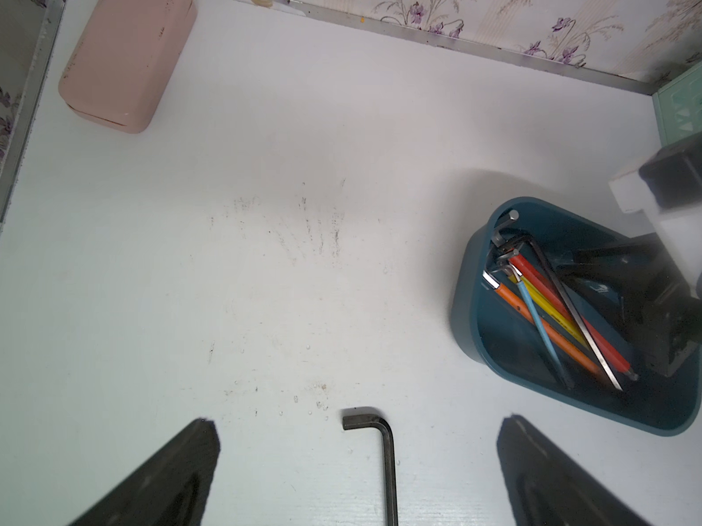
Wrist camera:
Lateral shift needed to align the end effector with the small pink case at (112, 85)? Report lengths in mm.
230 millimetres to the left.
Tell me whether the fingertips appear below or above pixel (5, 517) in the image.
Above.
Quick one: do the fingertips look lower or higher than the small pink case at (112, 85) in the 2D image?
Lower.
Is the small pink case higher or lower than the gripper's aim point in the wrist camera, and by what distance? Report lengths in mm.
100 millimetres up.
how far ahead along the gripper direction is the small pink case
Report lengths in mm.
255 millimetres.
